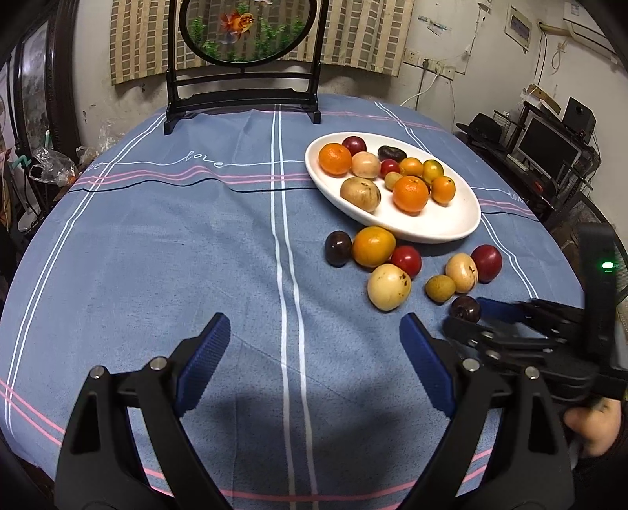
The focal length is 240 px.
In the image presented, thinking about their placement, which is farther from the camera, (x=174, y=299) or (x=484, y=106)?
(x=484, y=106)

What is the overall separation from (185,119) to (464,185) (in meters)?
0.593

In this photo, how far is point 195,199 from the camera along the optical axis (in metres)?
0.248

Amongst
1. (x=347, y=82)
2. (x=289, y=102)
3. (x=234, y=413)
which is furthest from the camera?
(x=347, y=82)

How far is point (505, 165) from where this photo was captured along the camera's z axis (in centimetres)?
82.7

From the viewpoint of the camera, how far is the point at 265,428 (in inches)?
4.63

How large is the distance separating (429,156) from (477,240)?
7.02 inches

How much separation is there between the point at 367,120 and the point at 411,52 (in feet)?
2.869

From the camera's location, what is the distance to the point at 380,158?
36.3 cm

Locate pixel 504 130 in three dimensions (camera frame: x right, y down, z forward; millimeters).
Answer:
(1181, -732, 1005)

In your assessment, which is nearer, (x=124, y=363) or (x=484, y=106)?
(x=124, y=363)

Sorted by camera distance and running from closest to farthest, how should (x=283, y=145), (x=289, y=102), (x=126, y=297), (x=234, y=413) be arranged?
1. (x=234, y=413)
2. (x=126, y=297)
3. (x=283, y=145)
4. (x=289, y=102)

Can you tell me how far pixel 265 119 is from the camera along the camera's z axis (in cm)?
46.4

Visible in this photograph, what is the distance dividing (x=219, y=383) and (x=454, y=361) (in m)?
0.140

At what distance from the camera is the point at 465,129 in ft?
3.397

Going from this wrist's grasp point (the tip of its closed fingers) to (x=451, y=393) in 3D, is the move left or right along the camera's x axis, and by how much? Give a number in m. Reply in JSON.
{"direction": "right", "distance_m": 0.045}

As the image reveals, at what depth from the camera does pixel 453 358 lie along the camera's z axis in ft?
0.239

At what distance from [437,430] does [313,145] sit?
0.350m

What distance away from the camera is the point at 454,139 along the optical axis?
20.88 inches

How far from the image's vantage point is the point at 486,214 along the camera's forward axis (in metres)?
0.316

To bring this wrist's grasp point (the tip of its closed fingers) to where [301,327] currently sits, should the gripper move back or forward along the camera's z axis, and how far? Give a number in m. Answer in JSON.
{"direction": "forward", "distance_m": 0.045}

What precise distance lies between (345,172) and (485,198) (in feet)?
0.882

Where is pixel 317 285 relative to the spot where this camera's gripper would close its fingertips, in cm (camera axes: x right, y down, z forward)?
(0.3, -0.5, 7.1)

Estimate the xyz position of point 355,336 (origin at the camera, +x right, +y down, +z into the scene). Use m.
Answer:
(0.032, 0.067, 0.173)

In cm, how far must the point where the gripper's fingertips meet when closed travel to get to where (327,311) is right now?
5.6

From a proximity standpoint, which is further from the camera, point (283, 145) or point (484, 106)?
point (484, 106)

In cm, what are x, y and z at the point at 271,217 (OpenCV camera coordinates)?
(-4.6, -3.4, 26.1)
